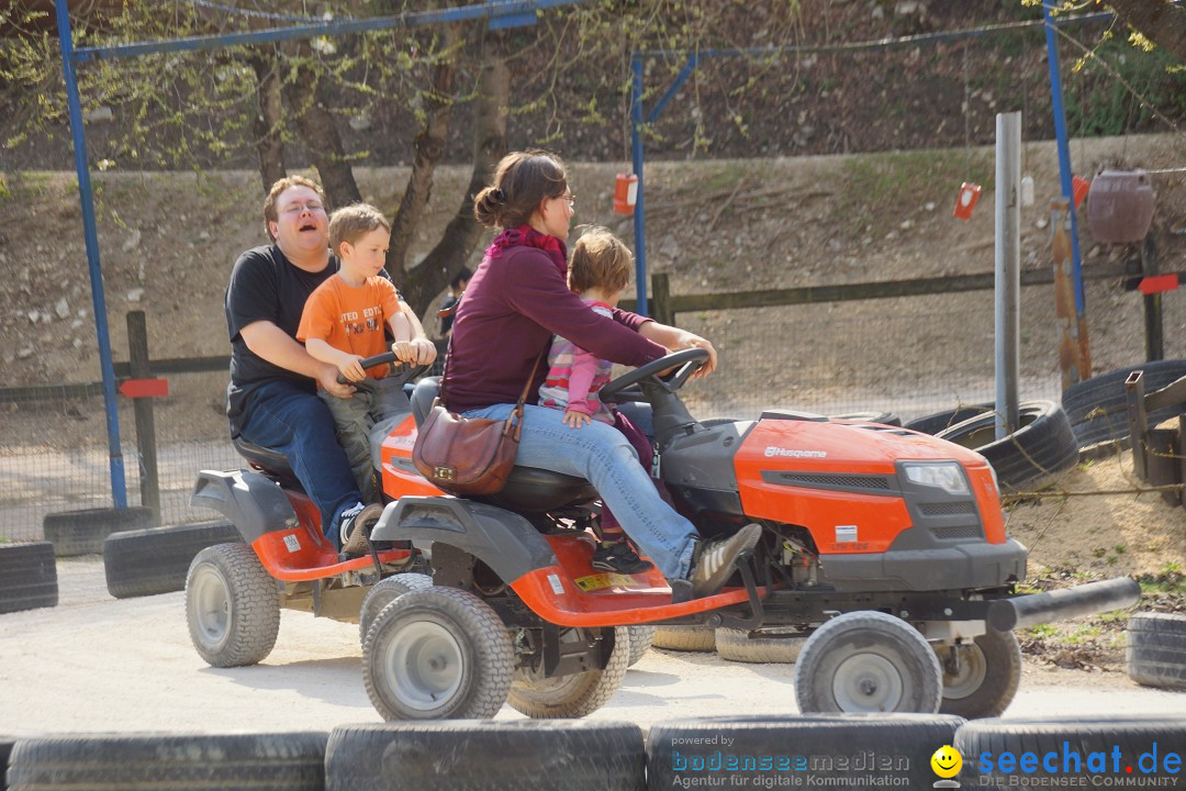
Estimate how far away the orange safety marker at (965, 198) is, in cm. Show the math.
Edge pixels: (972, 183), (962, 220)
Actual size across the view ≈ 33.0 cm
Size in the image = √((972 - 962)² + (220 - 183)²) = 38 px
Focal length ≈ 2960 px
Depth = focal length · actual size / size in the image = 2960 · 33.0 / 38 = 2570.5 cm
